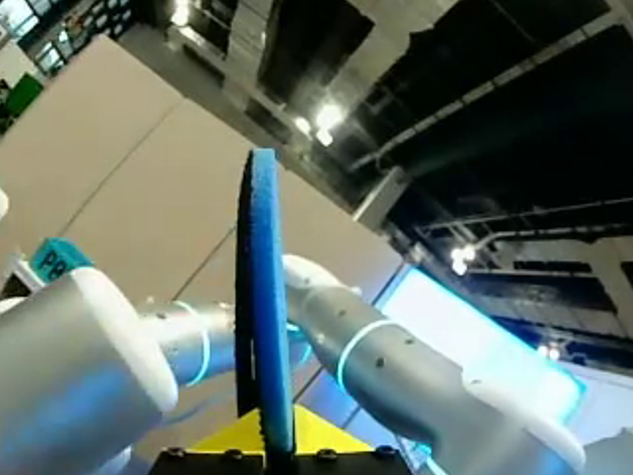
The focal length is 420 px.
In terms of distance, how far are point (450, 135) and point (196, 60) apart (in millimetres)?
6136

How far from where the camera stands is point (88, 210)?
1.984 metres

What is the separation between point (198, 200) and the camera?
2.119 meters

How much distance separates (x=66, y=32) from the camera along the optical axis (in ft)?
23.717

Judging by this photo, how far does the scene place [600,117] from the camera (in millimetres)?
4793

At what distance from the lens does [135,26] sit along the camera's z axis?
879.5 cm

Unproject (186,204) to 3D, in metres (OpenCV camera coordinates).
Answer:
(-0.672, -0.172, 2.103)

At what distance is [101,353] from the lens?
163mm

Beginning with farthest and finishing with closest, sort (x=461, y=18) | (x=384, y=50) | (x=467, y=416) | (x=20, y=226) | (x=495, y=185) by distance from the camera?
(x=495, y=185)
(x=384, y=50)
(x=461, y=18)
(x=20, y=226)
(x=467, y=416)

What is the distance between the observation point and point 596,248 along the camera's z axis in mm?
6402

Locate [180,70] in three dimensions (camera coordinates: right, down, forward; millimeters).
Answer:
(-3182, -4034, 9087)

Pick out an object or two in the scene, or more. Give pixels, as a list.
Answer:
- insole [258, 282]

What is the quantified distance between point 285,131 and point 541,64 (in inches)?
236.14

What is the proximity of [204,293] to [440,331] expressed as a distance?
113.7 cm

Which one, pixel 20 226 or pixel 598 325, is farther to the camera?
pixel 598 325

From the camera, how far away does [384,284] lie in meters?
2.123

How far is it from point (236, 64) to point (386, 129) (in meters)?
3.843

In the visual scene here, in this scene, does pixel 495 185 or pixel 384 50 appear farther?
pixel 495 185
